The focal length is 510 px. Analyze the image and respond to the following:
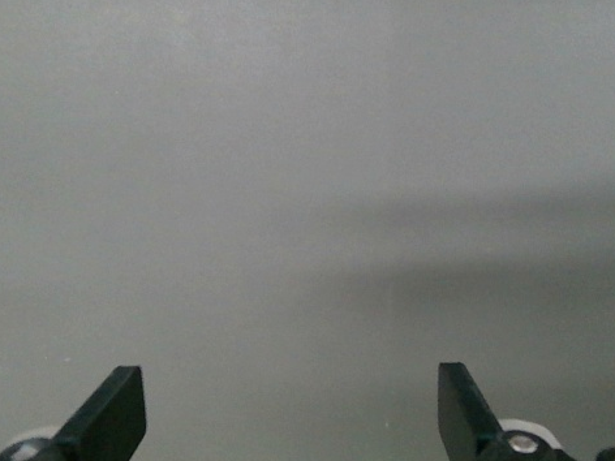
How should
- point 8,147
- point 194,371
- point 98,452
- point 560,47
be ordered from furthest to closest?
point 194,371 > point 8,147 > point 560,47 > point 98,452

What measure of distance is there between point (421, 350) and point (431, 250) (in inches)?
4.88

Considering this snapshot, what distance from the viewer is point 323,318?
58.7 cm

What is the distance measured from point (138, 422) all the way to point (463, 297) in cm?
48.2

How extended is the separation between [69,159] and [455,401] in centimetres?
51.9

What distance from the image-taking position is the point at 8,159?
544 millimetres

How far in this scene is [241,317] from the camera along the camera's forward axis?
1.932 feet

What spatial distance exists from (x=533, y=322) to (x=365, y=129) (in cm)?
29.9

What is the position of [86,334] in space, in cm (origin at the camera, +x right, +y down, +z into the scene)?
(-25.6, 12.0, 60.0)

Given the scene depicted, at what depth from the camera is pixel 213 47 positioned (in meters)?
0.51

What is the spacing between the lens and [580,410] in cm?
61.3

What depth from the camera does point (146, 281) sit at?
58.0cm

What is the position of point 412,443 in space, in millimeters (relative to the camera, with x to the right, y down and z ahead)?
(130, 263, 631)

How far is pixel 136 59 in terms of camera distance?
20.13 inches

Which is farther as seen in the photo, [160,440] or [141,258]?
[160,440]

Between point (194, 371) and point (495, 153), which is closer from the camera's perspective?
point (495, 153)

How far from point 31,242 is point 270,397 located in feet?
1.07

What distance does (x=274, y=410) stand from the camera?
0.62 meters

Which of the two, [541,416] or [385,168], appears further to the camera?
[541,416]

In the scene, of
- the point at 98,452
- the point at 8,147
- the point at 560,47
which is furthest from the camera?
the point at 8,147

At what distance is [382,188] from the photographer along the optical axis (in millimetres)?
542

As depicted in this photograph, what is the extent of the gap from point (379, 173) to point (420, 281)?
133 mm

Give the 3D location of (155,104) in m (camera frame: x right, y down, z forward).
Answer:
(-0.158, -0.131, 0.524)
